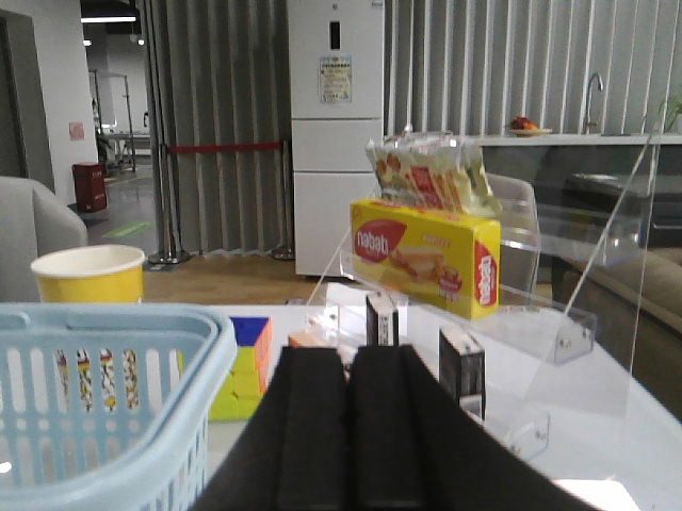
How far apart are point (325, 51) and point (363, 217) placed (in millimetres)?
2984

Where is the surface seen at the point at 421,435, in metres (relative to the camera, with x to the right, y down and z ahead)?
(0.013, 0.031, 0.084)

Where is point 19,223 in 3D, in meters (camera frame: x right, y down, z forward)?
(-1.002, -0.064, 1.670)

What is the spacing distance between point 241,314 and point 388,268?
41.2 cm

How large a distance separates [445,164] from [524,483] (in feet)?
1.58

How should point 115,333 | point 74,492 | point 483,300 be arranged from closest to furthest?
point 74,492
point 115,333
point 483,300

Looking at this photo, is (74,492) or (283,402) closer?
(283,402)

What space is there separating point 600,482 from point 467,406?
0.18 m

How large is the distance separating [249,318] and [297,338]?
77 mm

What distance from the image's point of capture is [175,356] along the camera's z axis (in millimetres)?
426

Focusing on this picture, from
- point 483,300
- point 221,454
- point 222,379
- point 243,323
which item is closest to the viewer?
point 222,379

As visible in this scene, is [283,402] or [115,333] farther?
[115,333]

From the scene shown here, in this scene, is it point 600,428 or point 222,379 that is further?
point 600,428

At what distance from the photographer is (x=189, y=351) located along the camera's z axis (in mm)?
418

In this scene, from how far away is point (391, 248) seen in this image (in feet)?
1.89

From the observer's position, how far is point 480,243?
48.1 centimetres

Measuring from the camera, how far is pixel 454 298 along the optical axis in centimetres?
51.1

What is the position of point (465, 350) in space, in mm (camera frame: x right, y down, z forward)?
(104, 88, 431)

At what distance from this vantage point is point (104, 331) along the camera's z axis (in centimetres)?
42.7

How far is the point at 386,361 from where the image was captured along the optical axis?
108 millimetres

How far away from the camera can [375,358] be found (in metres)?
0.11

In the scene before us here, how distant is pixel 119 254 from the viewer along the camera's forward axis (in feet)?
2.17
